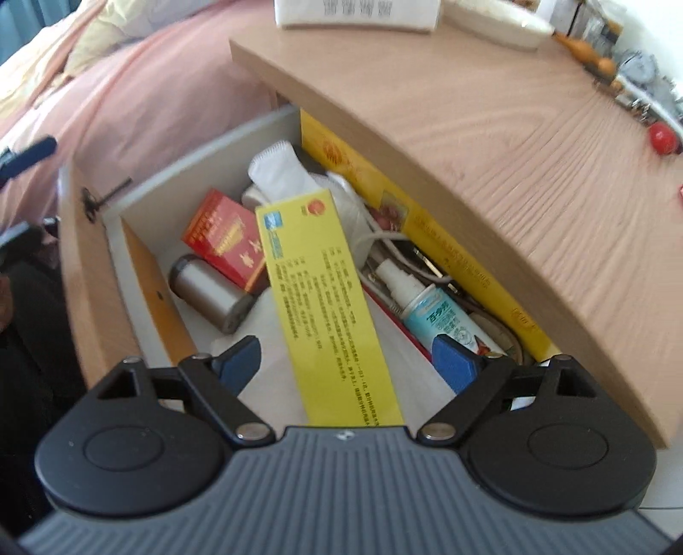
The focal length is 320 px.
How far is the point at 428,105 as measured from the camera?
0.153 metres

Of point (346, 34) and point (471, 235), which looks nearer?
point (471, 235)

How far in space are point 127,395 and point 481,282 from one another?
0.205m

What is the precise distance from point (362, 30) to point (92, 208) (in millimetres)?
253

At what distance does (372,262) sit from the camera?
24.5cm

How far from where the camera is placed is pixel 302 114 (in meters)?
0.237

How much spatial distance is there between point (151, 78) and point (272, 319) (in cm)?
29.3

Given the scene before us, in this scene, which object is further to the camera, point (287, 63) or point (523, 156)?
point (287, 63)

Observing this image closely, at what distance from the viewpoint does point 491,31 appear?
8.39 inches

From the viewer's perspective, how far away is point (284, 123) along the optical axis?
0.857ft

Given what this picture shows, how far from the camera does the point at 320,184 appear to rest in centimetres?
23.9

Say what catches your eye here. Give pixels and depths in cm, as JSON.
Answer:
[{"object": "red packet", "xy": [224, 239], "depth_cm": 24.6}, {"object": "open wooden bedside drawer", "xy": [85, 273], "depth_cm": 13.3}, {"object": "grey metal cylinder", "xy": [205, 293], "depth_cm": 21.6}, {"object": "blue label", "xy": [430, 310], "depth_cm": 20.7}, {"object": "long yellow printed carton", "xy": [326, 308], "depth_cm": 18.1}]

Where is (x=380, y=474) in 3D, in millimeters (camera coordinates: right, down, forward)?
(5, 35, 44)

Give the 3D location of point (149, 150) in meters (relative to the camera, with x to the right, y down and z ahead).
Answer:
(-0.216, -0.124, 0.282)

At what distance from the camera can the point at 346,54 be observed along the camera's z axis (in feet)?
0.596

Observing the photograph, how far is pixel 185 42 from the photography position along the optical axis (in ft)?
0.865

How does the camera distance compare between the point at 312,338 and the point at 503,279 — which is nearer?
the point at 503,279

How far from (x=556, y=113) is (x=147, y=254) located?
33.6cm
